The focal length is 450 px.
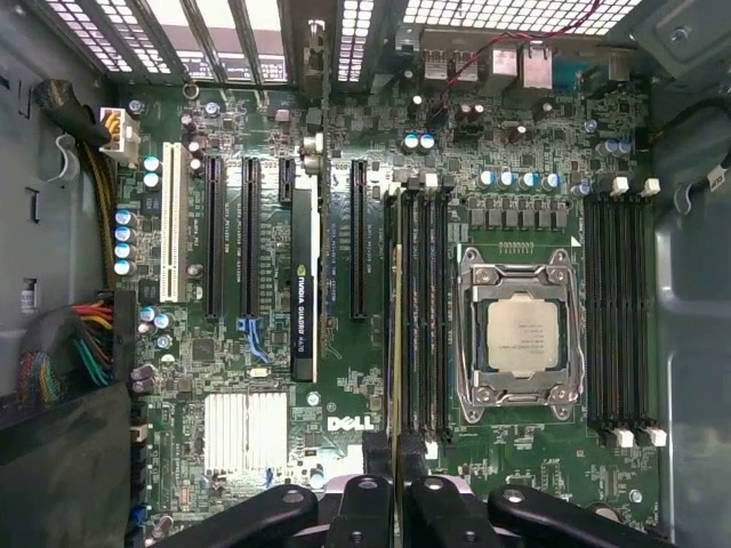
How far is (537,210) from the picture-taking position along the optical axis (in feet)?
0.892

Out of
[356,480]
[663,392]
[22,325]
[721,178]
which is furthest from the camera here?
[663,392]

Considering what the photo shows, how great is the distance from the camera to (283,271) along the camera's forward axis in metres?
0.260

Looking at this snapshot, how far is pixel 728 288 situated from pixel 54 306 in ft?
1.105

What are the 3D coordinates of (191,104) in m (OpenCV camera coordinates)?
(-0.100, -0.101, 0.258)

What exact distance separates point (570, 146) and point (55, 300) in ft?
0.970

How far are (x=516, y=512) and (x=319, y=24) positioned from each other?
199 mm

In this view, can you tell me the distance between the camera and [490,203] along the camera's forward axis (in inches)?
10.71

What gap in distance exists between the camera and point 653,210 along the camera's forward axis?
28.3 cm

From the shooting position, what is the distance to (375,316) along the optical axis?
10.39 inches

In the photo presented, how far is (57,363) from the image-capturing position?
0.617 feet

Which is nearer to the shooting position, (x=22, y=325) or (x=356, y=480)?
(x=356, y=480)

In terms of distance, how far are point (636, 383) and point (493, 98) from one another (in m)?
0.195

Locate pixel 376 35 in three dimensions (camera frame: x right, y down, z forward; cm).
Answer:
(0.5, -11.4, 21.1)

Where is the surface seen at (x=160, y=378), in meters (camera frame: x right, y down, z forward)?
(-0.114, 0.055, 0.251)

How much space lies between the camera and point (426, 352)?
10.36 inches

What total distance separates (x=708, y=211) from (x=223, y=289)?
275 millimetres

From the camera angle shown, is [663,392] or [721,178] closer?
[721,178]

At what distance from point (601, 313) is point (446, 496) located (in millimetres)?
210

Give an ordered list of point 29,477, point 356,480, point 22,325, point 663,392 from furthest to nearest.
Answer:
point 663,392, point 22,325, point 29,477, point 356,480

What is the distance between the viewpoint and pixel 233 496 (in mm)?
252

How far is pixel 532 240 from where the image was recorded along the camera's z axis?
0.902 ft

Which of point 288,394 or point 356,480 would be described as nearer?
point 356,480
